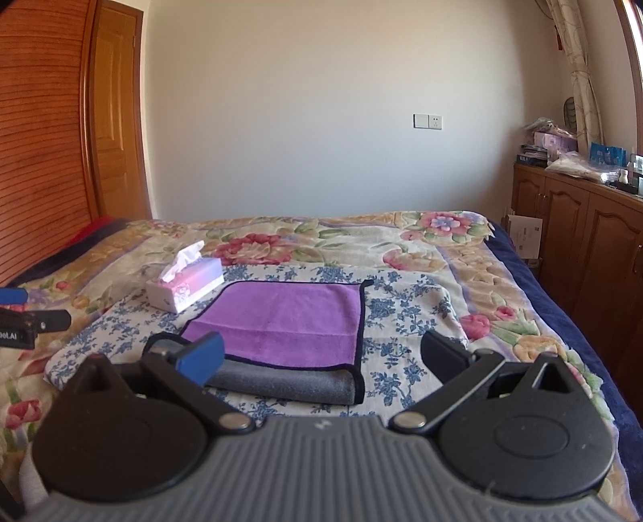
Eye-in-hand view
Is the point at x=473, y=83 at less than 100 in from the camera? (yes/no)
yes
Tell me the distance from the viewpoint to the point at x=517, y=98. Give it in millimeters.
The camera is 1339 mm from the point at x=517, y=98.
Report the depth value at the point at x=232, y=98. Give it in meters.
Estimated at 1.603 m.
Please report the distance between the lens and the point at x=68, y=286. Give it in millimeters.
About 607 mm from the camera.
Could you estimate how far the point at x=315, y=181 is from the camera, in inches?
69.2 in or so.
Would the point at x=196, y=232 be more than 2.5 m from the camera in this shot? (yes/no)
no
